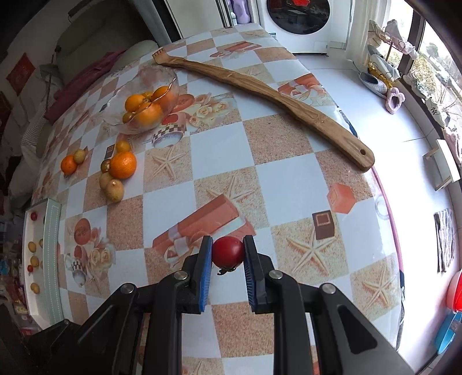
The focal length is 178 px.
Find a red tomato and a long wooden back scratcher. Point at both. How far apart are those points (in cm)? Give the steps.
Red tomato: pixel (228, 252), depth ≈ 10.7 cm
Long wooden back scratcher: pixel (274, 95), depth ≈ 18.9 cm
Offset across the image ≈ 17.0 cm
Depth offset = 18.9 - 10.7 = 8.2 cm
Distance = sqrt(offset across the image^2 + depth offset^2) = sqrt(17.0^2 + 8.2^2) = 18.9 cm
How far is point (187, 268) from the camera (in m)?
0.088
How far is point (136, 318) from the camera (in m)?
0.055
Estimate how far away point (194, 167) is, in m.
0.189
